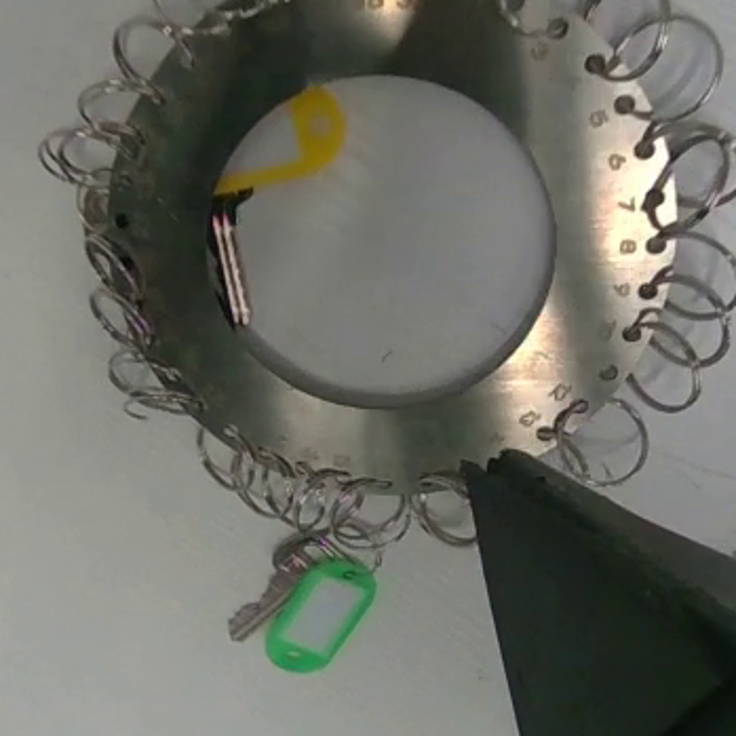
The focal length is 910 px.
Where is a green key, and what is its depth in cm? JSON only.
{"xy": [317, 612], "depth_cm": 28.4}
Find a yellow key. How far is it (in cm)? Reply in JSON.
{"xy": [281, 159], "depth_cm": 23.0}
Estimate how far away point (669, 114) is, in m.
0.202
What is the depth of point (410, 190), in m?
0.225
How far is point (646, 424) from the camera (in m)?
0.233
